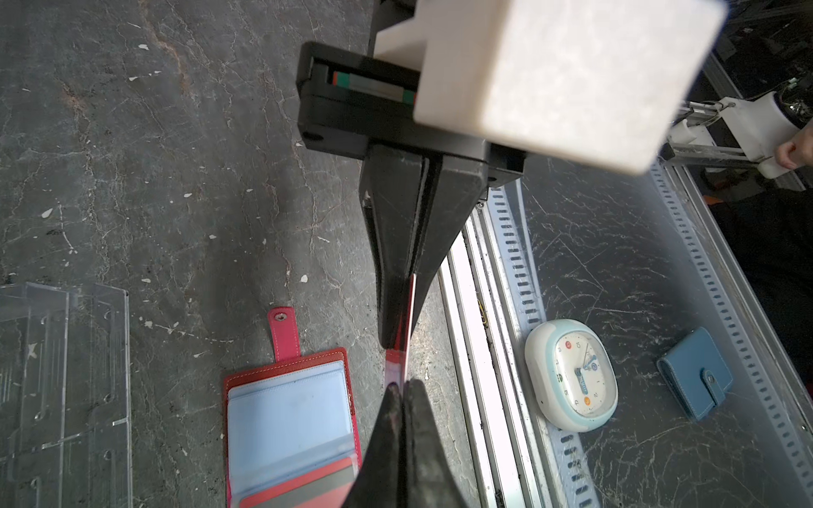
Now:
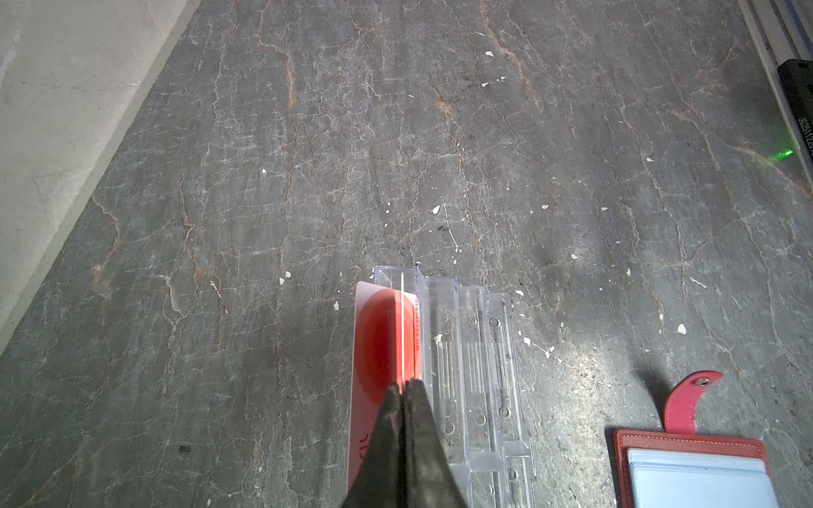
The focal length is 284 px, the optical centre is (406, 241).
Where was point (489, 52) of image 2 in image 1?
[144, 45]
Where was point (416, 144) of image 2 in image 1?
[27, 144]
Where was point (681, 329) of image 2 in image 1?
[303, 279]
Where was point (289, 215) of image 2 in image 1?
out of view
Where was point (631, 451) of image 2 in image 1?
[231, 390]
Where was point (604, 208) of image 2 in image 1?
[249, 190]
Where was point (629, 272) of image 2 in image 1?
[265, 241]
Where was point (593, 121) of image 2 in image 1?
[250, 113]
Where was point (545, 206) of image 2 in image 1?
[188, 194]
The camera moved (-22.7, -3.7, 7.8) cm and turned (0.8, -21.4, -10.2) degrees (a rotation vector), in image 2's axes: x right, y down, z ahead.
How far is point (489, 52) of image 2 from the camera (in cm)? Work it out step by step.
Same point in image 1: (144, 45)
Lens distortion: small, but non-square pixels can throw off triangulation
Estimated depth ≈ 34.4 cm
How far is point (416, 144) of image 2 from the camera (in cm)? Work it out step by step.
Same point in image 1: (27, 144)
Lens distortion: small
Without the rotation = (27, 144) rotated by (-0.8, 21.4, 10.2) degrees = (245, 137)
Disparity in x = 245 - 416 = -171 px
Pixels from centre = 245 - 406 = -161 px
Depth = (focal length * move right - pixels from centre * move ahead) / disparity = (284 * (-22.7) - (-161) * 7.8) / (-171) = (-6446.8 - (-1255.8)) / (-171) = -5191 / (-171) = 30.4 cm
